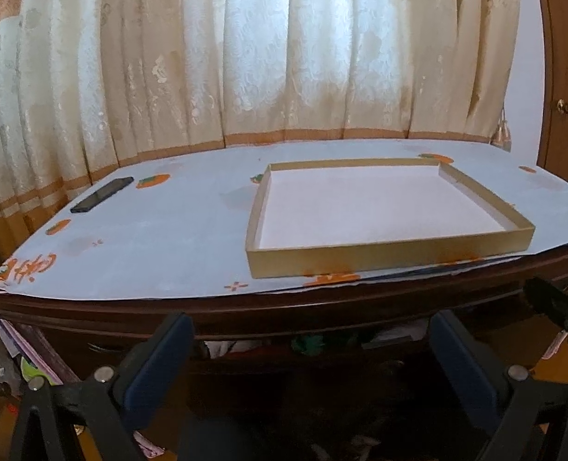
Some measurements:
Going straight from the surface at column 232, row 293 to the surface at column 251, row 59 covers 60.0 centimeters.
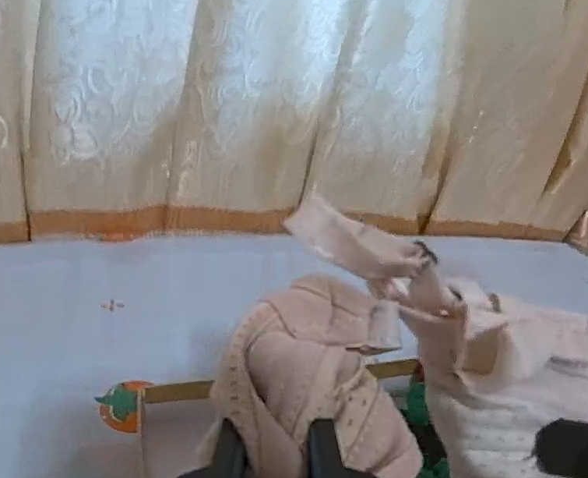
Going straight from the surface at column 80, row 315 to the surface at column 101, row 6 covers 29.5 centimeters.
